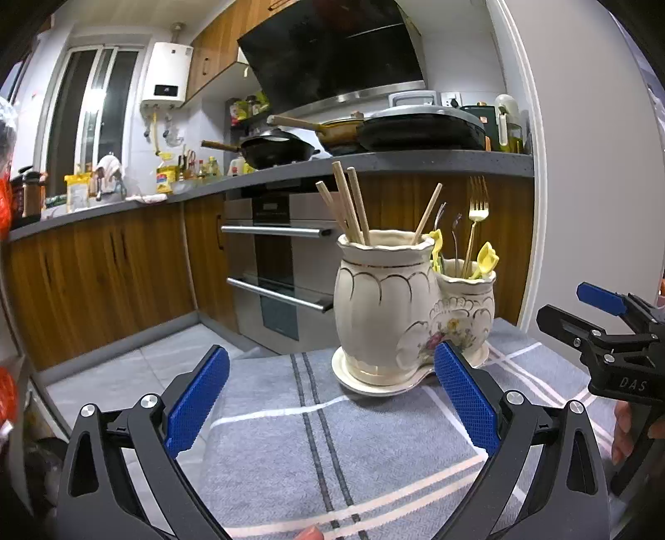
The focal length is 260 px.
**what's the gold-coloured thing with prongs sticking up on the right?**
a fork

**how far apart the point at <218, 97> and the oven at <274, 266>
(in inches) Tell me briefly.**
Close to 59.5 inches.

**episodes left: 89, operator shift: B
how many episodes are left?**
There are 89 episodes left.

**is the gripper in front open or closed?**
The gripper is open.

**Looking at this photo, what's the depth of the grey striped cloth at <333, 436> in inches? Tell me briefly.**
Somewhere near 7.4 inches.

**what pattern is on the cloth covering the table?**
white and dark stripes

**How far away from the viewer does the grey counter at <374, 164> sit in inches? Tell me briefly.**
The camera is 20.7 inches from the grey counter at <374, 164>.

